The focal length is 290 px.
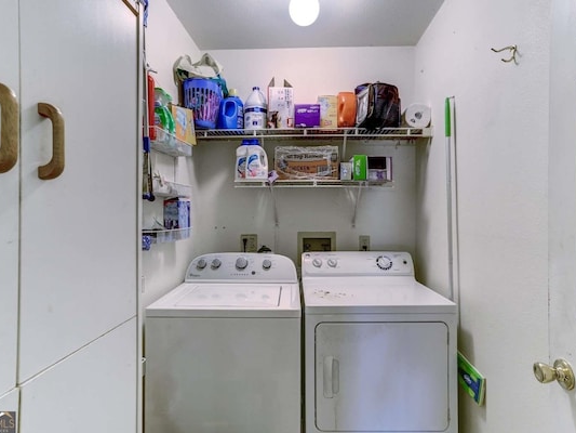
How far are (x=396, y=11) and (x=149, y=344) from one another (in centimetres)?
226

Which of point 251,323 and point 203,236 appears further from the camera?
point 203,236

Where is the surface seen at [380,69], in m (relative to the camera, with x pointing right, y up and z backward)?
(0.68, 1.07, -2.09)

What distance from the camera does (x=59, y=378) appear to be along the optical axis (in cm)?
64

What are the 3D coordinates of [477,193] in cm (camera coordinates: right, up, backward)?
(87, 11, -129)

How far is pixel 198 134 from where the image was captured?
1891mm

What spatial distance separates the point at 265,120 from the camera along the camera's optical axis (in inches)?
75.1

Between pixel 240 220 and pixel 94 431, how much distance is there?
150 centimetres

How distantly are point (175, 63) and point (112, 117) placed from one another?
1176mm

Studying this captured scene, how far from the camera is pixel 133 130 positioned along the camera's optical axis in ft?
2.98

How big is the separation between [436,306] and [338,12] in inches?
68.6

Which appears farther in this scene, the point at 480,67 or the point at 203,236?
the point at 203,236

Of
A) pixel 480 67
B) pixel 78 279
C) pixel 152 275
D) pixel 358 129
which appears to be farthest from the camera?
pixel 358 129

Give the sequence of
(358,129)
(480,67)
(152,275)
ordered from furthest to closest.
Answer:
(358,129) > (152,275) > (480,67)

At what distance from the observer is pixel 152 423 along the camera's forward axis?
1352mm

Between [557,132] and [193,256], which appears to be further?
[193,256]

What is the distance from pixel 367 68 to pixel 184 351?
7.02ft

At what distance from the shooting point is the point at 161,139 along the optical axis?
1382 mm

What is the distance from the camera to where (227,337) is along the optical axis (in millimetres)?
1327

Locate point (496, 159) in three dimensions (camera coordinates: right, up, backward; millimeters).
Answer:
(848, 230, -1142)

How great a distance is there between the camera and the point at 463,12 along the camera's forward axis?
1.41 metres

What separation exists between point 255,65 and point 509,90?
1.64 meters

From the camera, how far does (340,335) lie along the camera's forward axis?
1327 millimetres
